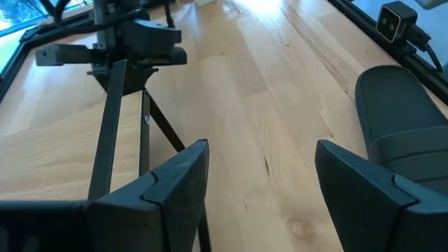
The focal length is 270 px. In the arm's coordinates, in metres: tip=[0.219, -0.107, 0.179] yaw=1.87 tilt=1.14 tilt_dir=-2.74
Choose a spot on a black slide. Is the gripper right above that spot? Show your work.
Black slide: at (429, 150)
Spot straight below the gripper: below the image
Gap right in the image ≈ 0.131 m
Gap up in the image ≈ 0.072 m
Image right, in the arm's axes = (cos(yaw), sin(yaw)) = (cos(1.87), sin(1.87)) = (-0.295, 0.956)
Image up, in the arm's axes = (-sin(yaw), cos(yaw)) = (-0.956, -0.295)
Move = gap right × image right + gap up × image up = 0.131 × (-0.295, 0.956) + 0.072 × (-0.956, -0.295) = (-0.107, 0.104) m
Goal = tip + move = (0.219, -0.107) + (-0.107, 0.104) = (0.112, -0.003) m
Length of the move = √((-0.107)² + 0.104²) = 0.149 m
Lined up (within 0.02 m)? 0.149 ≥ 0.02, so no
